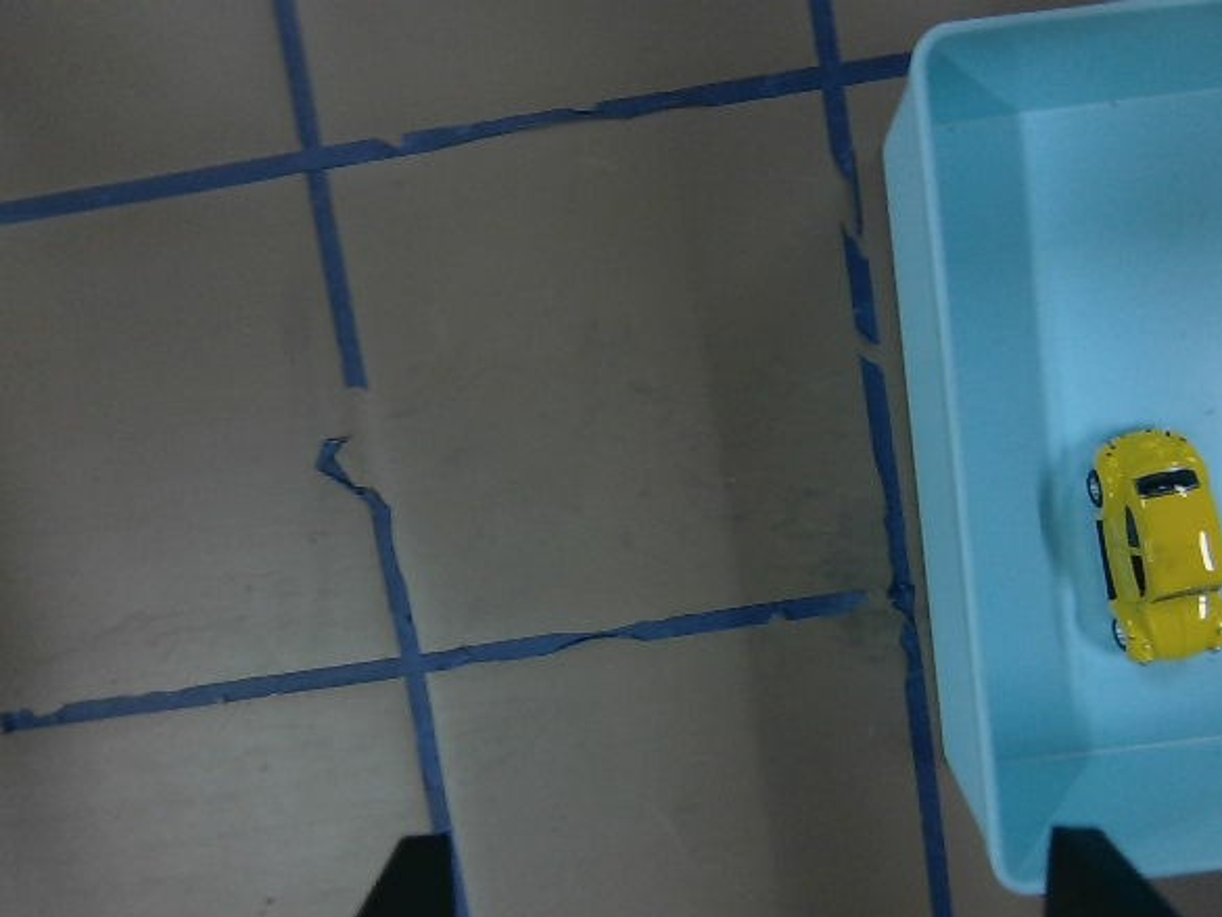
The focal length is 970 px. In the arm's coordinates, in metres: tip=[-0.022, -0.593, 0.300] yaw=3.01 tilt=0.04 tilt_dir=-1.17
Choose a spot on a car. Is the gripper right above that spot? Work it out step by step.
Car: pixel (1149, 485)
Going straight down, the gripper lands at: (715, 588)
Gap right in the image ≈ 0.189 m
Gap up in the image ≈ 0.047 m
Image right, in the arm's axes = (cos(yaw), sin(yaw)) = (cos(3.01), sin(3.01)) = (-0.991, 0.131)
Image up, in the arm's axes = (-sin(yaw), cos(yaw)) = (-0.131, -0.991)
Move = gap right · image right + gap up · image up = 0.189 · (-0.991, 0.131) + 0.047 · (-0.131, -0.991) = (-0.193, -0.022) m
New position = tip + move = (-0.022, -0.593) + (-0.193, -0.022) = (-0.215, -0.615) m
Distance to move = √((-0.193)² + (-0.022)²) = 0.194 m
Lined up (within 0.02 m)? 0.194 ≥ 0.02, so no
